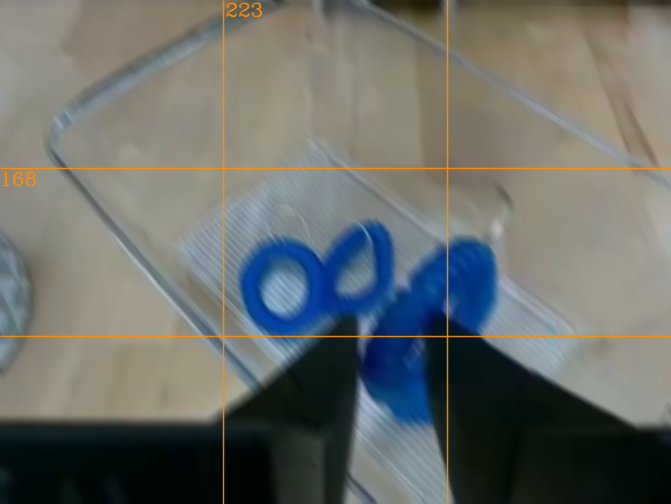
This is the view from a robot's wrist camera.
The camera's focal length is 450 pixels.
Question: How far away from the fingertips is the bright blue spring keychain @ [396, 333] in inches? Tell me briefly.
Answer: Estimated at 0.1 in.

